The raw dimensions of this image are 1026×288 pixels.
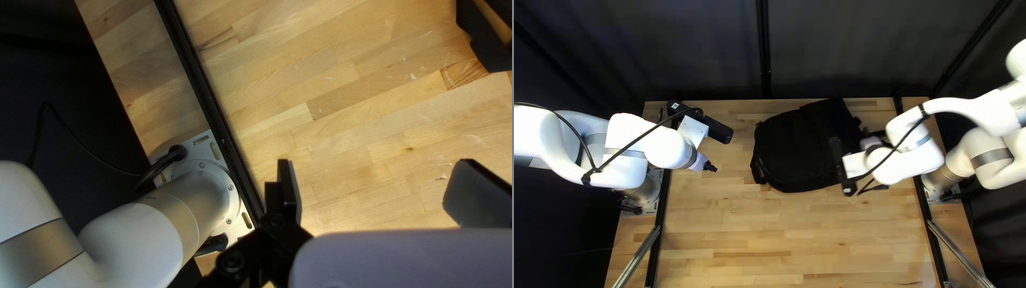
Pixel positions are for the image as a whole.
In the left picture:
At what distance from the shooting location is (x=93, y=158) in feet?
2.466

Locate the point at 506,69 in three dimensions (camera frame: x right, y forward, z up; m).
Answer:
(0.284, 0.316, 0.093)

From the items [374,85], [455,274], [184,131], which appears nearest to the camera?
[455,274]

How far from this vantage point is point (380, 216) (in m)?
0.389

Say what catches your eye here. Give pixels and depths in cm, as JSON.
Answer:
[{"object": "backpack", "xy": [488, 46], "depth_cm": 32.1}]

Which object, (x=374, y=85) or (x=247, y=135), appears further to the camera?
(x=247, y=135)

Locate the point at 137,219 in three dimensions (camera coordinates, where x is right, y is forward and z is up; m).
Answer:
(-0.110, 0.266, -0.064)

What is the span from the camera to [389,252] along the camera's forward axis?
0.075 m

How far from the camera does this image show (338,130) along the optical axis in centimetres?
38.2

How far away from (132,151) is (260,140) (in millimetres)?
587

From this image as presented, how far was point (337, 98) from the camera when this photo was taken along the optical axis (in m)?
0.375

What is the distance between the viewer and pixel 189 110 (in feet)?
1.424

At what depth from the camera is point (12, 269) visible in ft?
0.551

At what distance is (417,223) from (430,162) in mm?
84

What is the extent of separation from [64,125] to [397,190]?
746 mm

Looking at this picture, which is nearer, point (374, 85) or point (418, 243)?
point (418, 243)

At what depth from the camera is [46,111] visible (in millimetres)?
685

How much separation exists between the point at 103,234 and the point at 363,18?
0.374 metres
